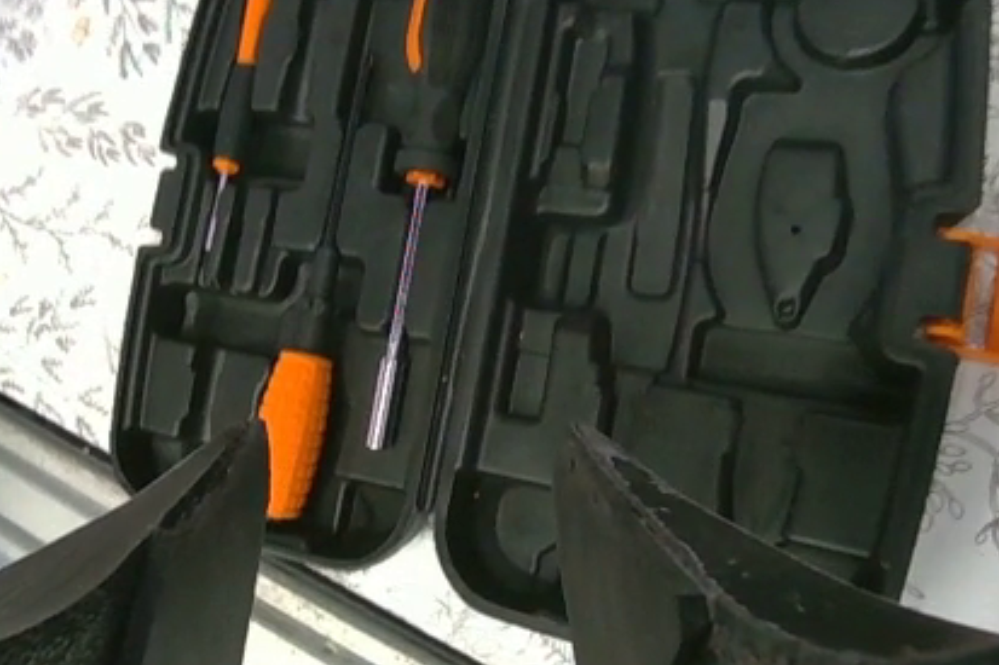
To centre the case at (685, 255) in the photo, should the case at (685, 255) be slid right or left, as seen from the camera?

left

Pushing it toward the image centre, which direction does the case at (685, 255) go: left or right?

left

